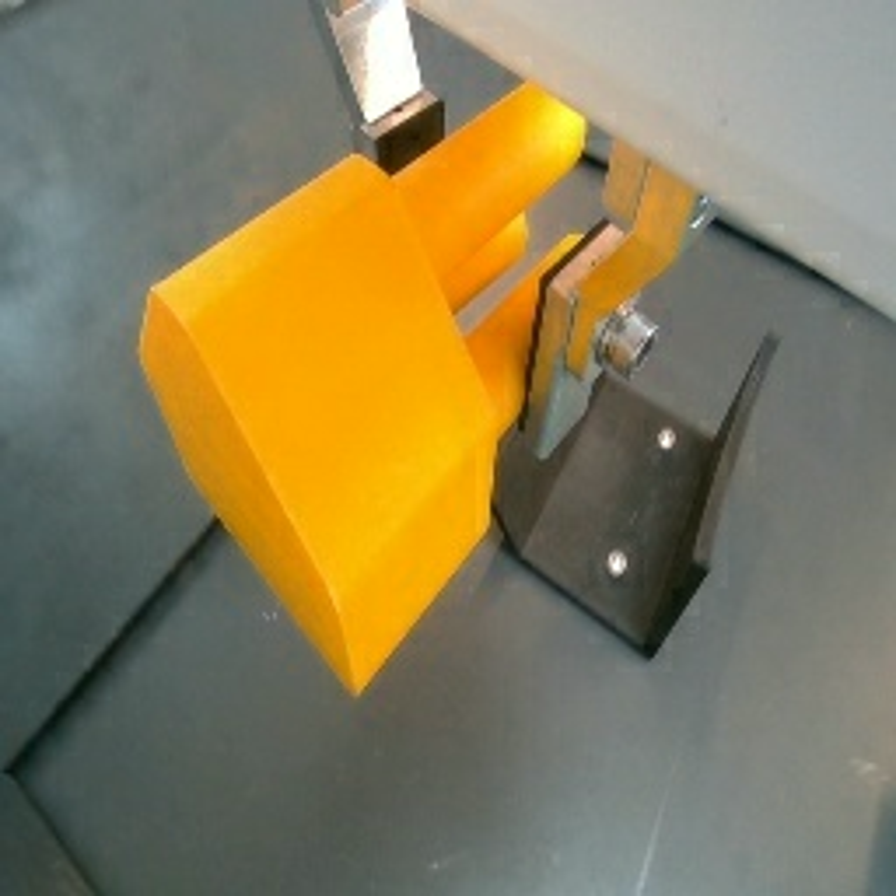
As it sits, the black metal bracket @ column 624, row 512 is seven centimetres tall.
